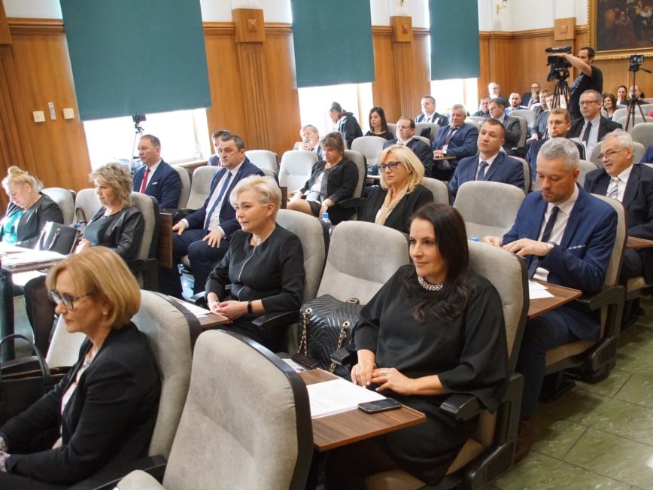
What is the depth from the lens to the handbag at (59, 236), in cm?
344.7
